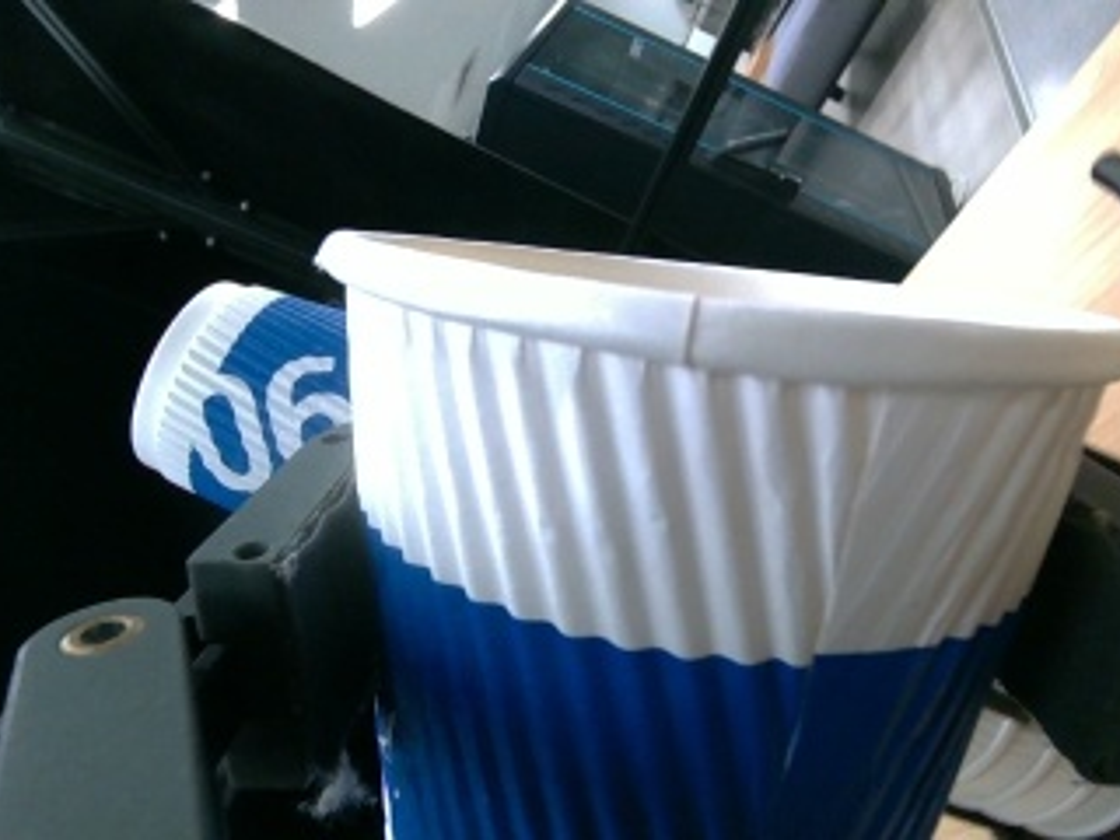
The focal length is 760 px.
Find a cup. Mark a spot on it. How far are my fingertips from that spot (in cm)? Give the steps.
Where the fingertips would meet: at (670, 463), depth: about 11.2 cm
Cup: at (712, 470), depth: about 5.1 cm
Ahead = object depth - fingertip depth = 5.1 - 11.2 = -6.1 cm
Right of the fingertips: about -0.2 cm
Down from the fingertips: about -0.3 cm
Distance = sqrt(ahead^2 + right^2 + down^2) = sqrt((-6.1)^2 + (-0.2)^2 + (-0.3)^2) = 6.1 cm
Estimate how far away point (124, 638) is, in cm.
6.2
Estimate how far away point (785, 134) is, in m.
1.794
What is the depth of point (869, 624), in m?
0.057
